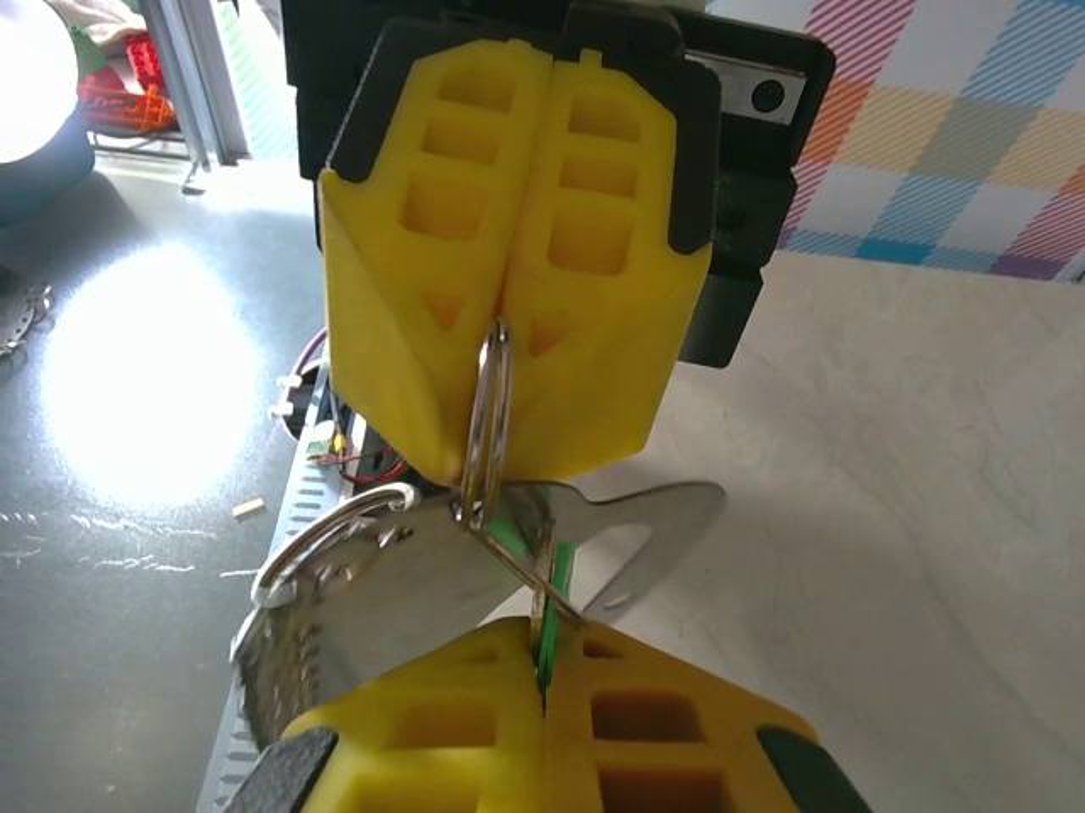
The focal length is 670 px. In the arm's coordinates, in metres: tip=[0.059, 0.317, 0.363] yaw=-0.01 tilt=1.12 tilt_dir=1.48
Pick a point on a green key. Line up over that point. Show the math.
Green key: pixel (556, 607)
Going straight down, the gripper lands at: (545, 659)
Error right in the image ≈ 0.000 m
Error up in the image ≈ 0.002 m
Image right, in the arm's axes = (cos(yaw), sin(yaw)) = (cos(-0.01), sin(-0.01)) = (1.000, -0.010)
Image up, in the arm's axes = (-sin(yaw), cos(yaw)) = (0.010, 1.000)
Move = error right × image right + error up × image up = 0.000 × (1.000, -0.010) + 0.002 × (0.010, 1.000) = (0.000, 0.002) m
New position = tip + move = (0.059, 0.317) + (0.000, 0.002) = (0.059, 0.319) m
Length of the move = √(0.000² + 0.002²) = 0.002 m
Lined up already (within 0.02 m)? 0.002 < 0.02, so yes
